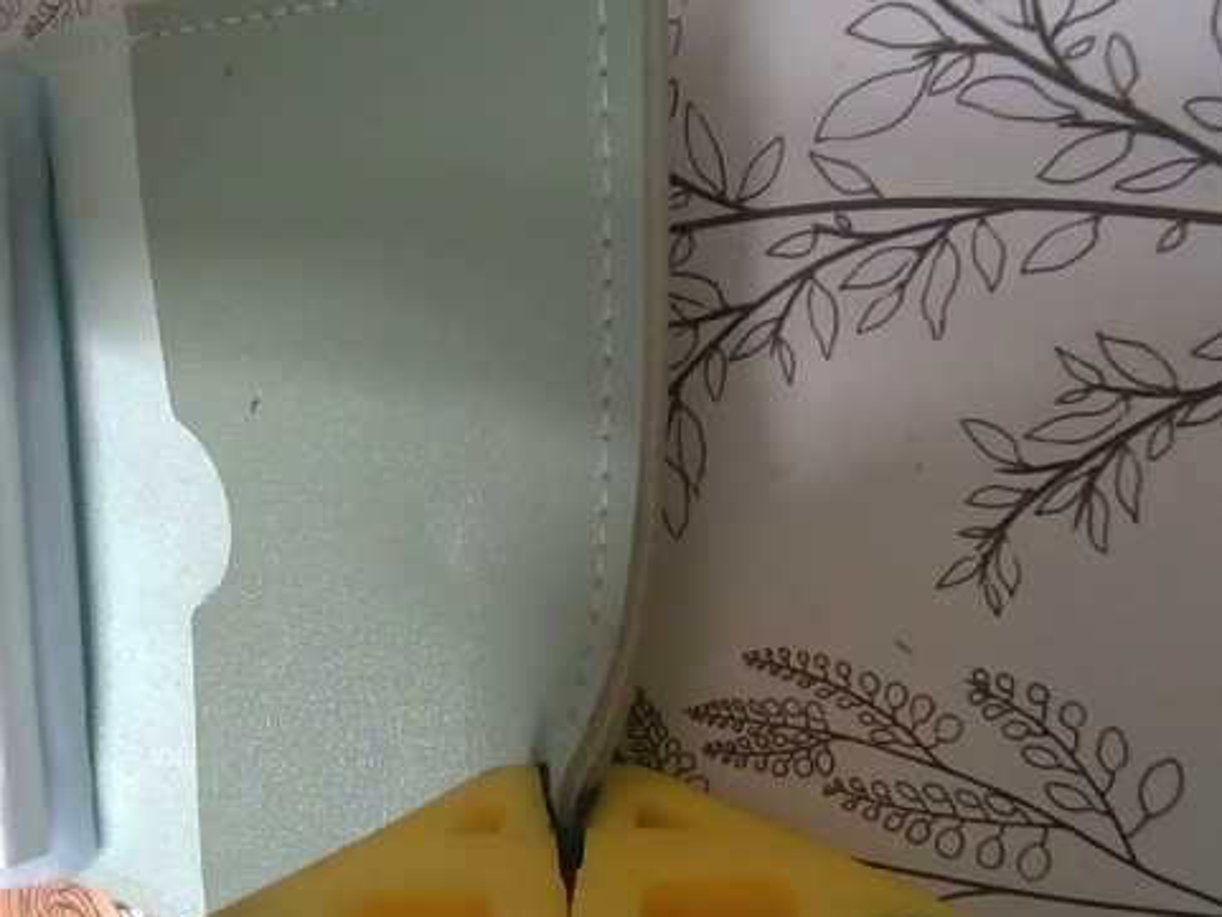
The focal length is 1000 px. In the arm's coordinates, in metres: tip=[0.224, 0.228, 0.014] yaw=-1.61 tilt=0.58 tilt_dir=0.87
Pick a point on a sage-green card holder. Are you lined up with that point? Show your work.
Sage-green card holder: at (362, 189)
Where the gripper would land: (583, 803)
Offset right in the picture ≈ -0.018 m
Offset up in the picture ≈ 0.059 m
Picture right, in the arm's axes = (cos(yaw), sin(yaw)) = (cos(-1.61), sin(-1.61)) = (-0.039, -0.999)
Picture up, in the arm's axes = (-sin(yaw), cos(yaw)) = (0.999, -0.039)
Move = offset right * picture right + offset up * picture up = -0.018 * (-0.039, -0.999) + 0.059 * (0.999, -0.039) = (0.060, 0.016) m
New position = tip + move = (0.224, 0.228) + (0.060, 0.016) = (0.284, 0.244) m
Distance to move = sqrt(0.060^2 + 0.016^2) = 0.062 m
Lined up (within 0.02 m)? 0.062 >= 0.02, so no
